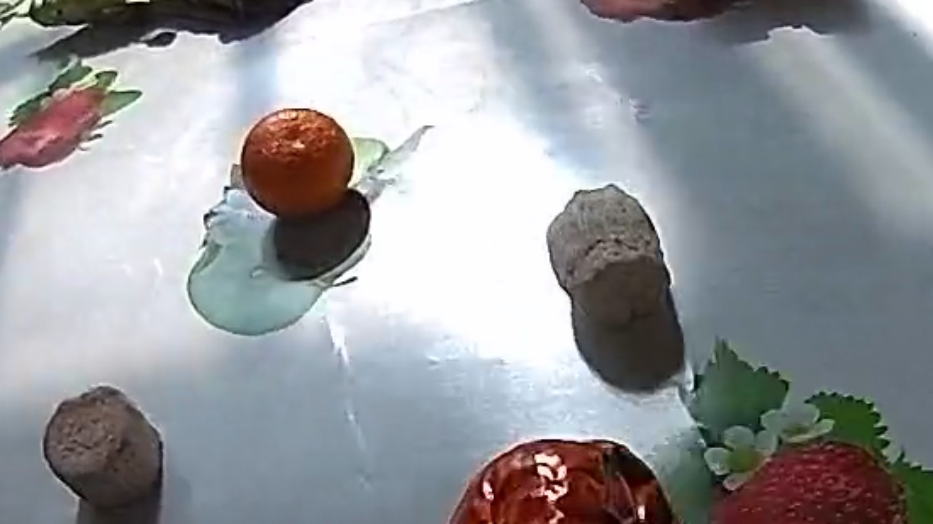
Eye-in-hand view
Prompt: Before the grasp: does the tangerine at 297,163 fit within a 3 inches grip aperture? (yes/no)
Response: Yes.

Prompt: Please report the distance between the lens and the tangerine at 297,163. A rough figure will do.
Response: 31 centimetres.

